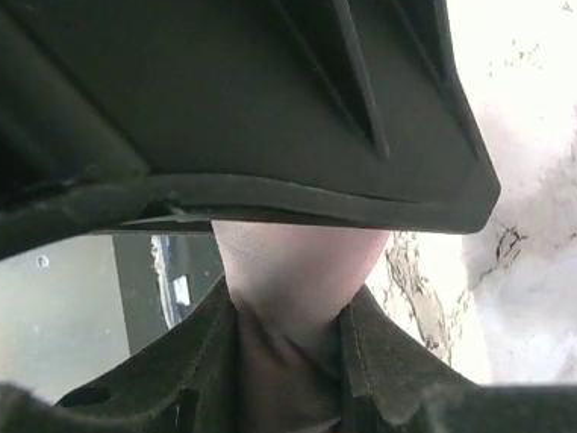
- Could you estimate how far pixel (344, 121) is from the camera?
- 84 mm
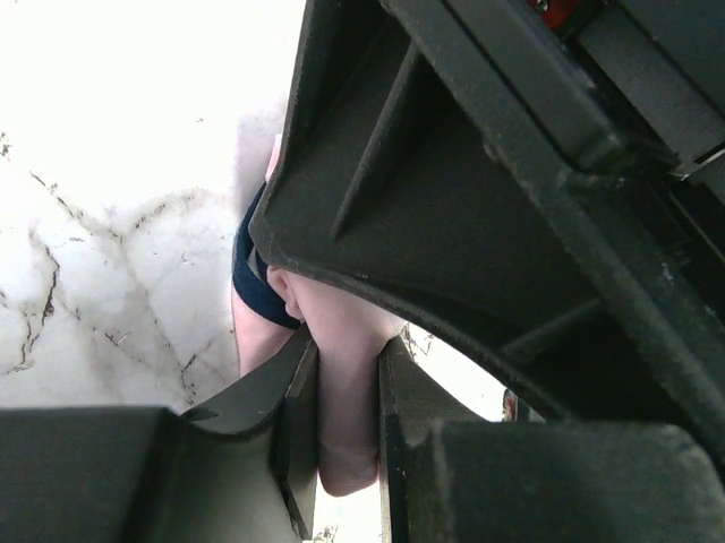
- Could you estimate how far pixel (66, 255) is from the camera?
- 107 mm
